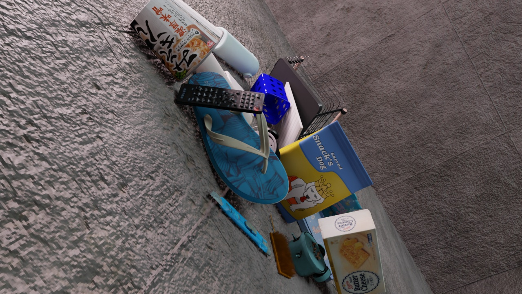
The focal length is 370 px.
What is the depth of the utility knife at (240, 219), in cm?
62.7
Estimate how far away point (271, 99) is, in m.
1.016
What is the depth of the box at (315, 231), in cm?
93.8
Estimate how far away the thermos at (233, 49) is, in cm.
103.9
